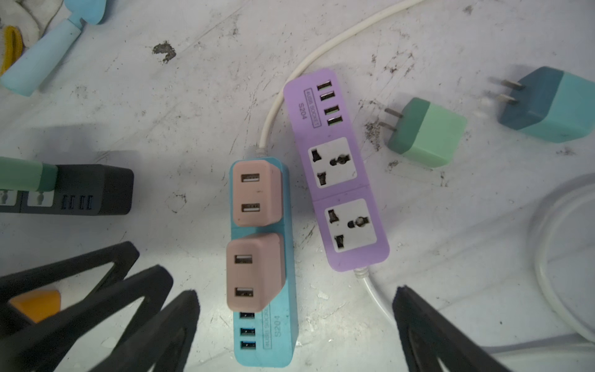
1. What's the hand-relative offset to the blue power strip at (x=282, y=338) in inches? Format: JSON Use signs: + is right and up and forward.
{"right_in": -0.3, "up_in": -3.6, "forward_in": 1.3}
